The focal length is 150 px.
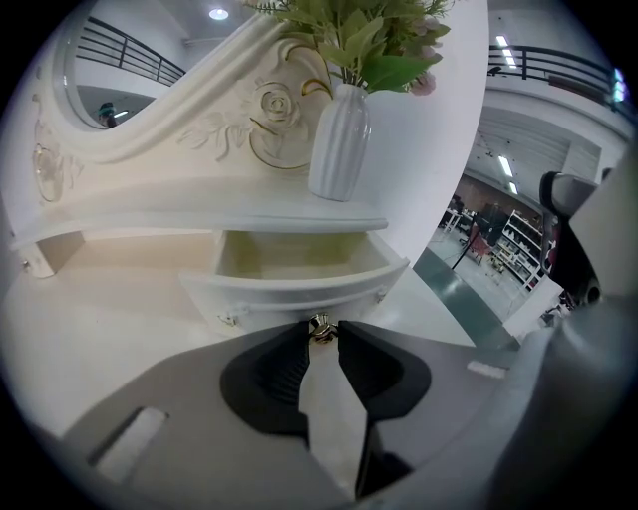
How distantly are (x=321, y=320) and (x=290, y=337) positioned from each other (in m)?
0.03

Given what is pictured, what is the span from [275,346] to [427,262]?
2.42m

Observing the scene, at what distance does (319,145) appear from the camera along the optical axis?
13.9 centimetres

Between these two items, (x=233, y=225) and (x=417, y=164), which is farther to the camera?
(x=417, y=164)

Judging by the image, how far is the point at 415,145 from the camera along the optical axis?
0.27 meters

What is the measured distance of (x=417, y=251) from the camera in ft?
1.87

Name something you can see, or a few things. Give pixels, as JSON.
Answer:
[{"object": "dressing table", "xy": [99, 320]}, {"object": "drawer", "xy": [298, 268]}, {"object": "mirror", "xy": [109, 61]}]

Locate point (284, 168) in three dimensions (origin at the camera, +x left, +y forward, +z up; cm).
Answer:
(5.1, 19.0, 11.6)

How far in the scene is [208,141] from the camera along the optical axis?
0.461ft

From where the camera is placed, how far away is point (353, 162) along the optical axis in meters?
0.14

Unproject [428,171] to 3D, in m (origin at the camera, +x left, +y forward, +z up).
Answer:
(-0.290, 0.329, 0.218)

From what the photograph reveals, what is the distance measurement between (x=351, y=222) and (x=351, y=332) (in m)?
0.09

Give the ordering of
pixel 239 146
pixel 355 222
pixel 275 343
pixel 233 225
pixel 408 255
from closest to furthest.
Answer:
pixel 275 343
pixel 233 225
pixel 355 222
pixel 239 146
pixel 408 255

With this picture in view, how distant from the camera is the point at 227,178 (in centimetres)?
16.9

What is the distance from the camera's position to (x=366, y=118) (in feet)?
0.39

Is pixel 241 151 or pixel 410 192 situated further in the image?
pixel 410 192

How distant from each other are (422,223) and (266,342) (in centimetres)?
56.2

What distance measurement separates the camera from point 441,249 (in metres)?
2.52
